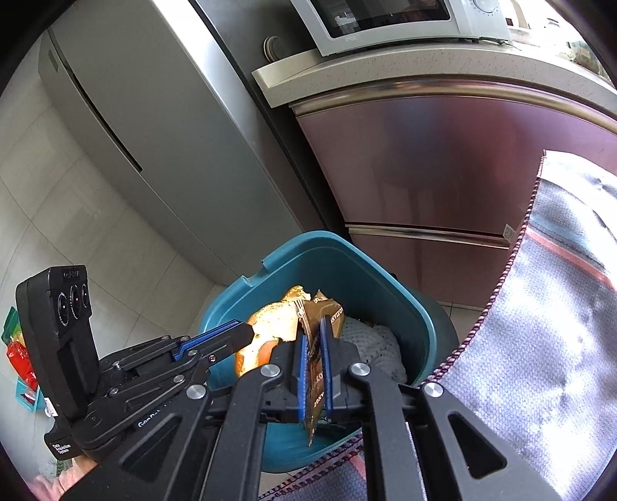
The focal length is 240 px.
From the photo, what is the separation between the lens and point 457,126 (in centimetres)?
26.3

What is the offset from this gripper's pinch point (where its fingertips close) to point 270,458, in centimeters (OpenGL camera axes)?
(-3.5, -12.4, -1.9)

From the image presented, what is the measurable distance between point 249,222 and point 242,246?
16.5cm

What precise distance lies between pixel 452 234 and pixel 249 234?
523mm

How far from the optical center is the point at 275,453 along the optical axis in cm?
16.1

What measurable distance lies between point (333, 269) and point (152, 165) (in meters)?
0.63

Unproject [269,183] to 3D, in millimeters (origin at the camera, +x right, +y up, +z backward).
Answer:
(-80, 163, -439)

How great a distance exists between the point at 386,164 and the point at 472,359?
0.40m

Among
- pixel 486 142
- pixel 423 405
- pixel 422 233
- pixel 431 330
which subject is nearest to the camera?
pixel 423 405

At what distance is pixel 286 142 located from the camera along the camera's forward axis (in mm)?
445

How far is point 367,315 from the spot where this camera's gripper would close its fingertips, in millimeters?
173

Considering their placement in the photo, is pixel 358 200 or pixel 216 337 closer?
pixel 216 337

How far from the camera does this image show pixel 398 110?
0.29 m

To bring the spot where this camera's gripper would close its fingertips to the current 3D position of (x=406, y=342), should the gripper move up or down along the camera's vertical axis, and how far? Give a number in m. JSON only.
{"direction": "down", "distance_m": 0.038}

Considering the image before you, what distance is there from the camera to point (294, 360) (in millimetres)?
88

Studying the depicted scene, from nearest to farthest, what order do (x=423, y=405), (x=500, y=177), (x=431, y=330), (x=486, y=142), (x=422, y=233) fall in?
(x=423, y=405) < (x=431, y=330) < (x=486, y=142) < (x=500, y=177) < (x=422, y=233)

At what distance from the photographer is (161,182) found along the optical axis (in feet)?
1.95

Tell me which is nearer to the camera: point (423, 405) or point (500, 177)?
point (423, 405)

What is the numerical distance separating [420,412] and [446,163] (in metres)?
0.40

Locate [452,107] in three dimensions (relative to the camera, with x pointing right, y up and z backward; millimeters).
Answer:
(210, 235, -241)

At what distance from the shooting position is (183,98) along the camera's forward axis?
0.994 feet

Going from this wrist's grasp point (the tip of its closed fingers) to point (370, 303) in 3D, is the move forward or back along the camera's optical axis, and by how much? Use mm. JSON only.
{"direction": "forward", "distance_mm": 119}

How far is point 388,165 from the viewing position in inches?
15.60

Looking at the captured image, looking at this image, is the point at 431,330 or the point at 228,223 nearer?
the point at 431,330

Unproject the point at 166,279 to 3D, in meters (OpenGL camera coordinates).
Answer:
(-0.808, -0.076, -1.158)

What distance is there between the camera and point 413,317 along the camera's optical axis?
166 mm

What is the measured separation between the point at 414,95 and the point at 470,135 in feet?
0.35
